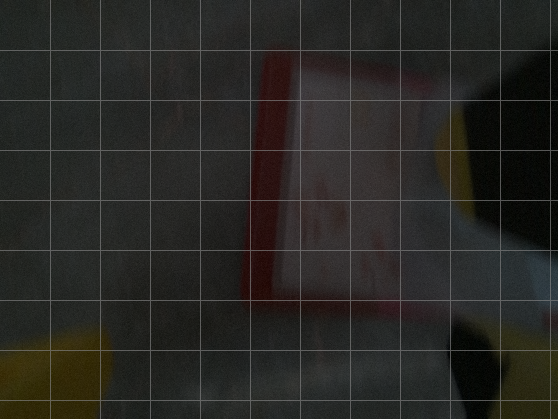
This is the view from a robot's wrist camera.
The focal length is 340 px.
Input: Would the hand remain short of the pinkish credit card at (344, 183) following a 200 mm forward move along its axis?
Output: no
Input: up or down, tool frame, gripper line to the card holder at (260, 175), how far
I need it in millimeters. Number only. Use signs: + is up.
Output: 24
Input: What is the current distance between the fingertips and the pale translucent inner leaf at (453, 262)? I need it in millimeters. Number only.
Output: 83
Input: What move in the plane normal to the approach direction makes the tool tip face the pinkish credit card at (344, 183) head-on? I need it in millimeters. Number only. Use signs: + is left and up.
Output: [-27, 19]
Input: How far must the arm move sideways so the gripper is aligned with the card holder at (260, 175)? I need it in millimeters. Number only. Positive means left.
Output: 8
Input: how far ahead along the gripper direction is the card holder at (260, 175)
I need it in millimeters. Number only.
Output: 62
